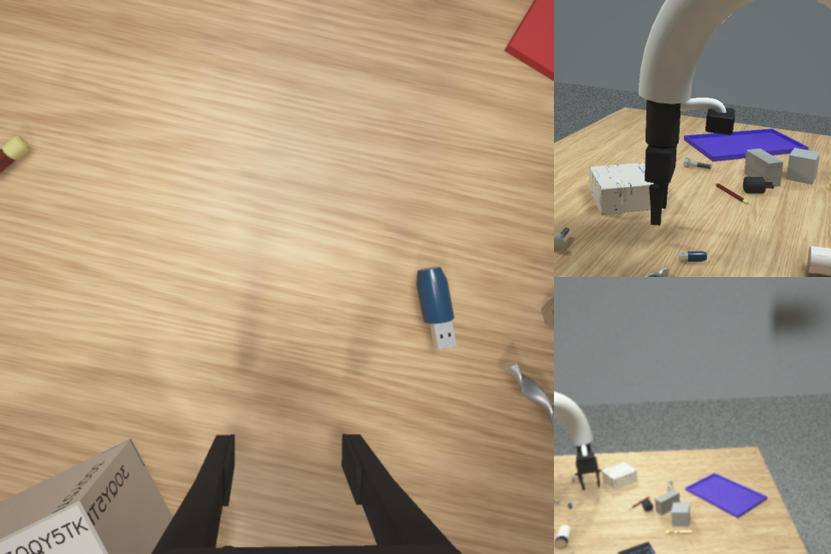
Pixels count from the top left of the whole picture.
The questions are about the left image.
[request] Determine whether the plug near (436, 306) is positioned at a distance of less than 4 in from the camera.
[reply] no
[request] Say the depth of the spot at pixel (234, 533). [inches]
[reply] 6.3 in
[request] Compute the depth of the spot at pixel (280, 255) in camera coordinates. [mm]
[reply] 155 mm
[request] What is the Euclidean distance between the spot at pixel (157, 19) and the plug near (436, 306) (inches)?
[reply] 7.0 in
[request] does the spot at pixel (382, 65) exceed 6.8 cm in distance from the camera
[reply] yes
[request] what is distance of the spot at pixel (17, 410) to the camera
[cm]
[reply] 15.8 cm
